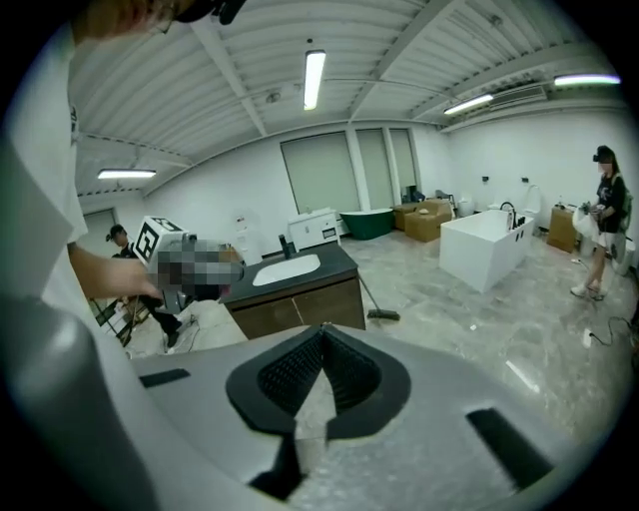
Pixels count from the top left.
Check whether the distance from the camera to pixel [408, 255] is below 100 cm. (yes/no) no
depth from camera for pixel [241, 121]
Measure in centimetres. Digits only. 205.5
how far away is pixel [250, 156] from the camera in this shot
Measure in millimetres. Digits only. 2892
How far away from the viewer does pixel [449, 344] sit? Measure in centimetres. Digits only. 81.5
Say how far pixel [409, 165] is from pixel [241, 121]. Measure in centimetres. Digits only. 408.4
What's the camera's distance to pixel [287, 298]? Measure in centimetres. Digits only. 79.5
